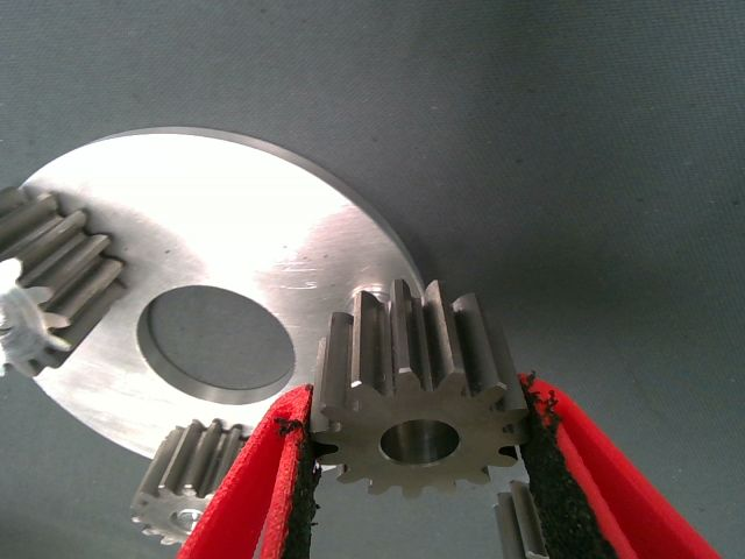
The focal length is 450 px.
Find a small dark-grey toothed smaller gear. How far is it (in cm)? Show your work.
Location: (190, 465)
Endpoints: (148, 534), (217, 420)
Size in pixels = √((217 - 148)² + (534 - 420)²) = 133 px
Real size ≈ 4.5 cm
Distance = focal length × real size / size in pixels = 450 × 4.5 / 133 = 15.2 cm
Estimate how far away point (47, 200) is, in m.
0.113
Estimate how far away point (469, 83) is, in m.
0.107
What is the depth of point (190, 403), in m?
0.159
